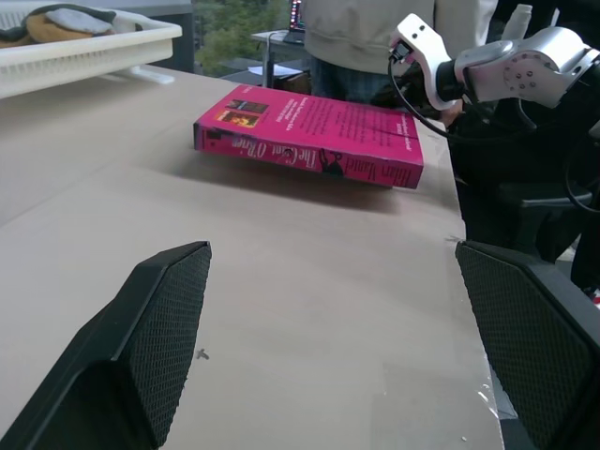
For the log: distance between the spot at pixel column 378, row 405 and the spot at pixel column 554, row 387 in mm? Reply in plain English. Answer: Straight-line distance, the spot at pixel column 378, row 405 to the spot at pixel column 554, row 387: 168 mm.
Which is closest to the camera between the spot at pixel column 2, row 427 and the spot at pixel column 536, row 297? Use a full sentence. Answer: Between the spot at pixel column 2, row 427 and the spot at pixel column 536, row 297, the lens is nearest to the spot at pixel column 536, row 297.
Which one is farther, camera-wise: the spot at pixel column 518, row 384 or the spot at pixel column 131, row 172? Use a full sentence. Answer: Checking the spot at pixel column 518, row 384 against the spot at pixel column 131, row 172, the farther from the camera turns out to be the spot at pixel column 131, row 172.
